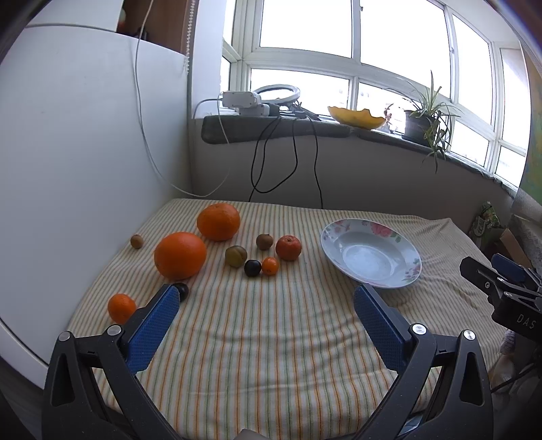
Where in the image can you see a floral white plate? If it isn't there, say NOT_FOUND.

371,257

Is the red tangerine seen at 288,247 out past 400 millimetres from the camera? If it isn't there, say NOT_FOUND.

No

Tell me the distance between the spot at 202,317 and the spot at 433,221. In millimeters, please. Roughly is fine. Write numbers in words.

Five hundred ninety-two millimetres

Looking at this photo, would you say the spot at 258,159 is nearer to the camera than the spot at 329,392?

No

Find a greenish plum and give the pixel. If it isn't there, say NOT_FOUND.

235,256

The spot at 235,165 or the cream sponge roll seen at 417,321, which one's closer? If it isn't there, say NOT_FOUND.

NOT_FOUND

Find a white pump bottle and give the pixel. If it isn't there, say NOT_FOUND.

NOT_FOUND

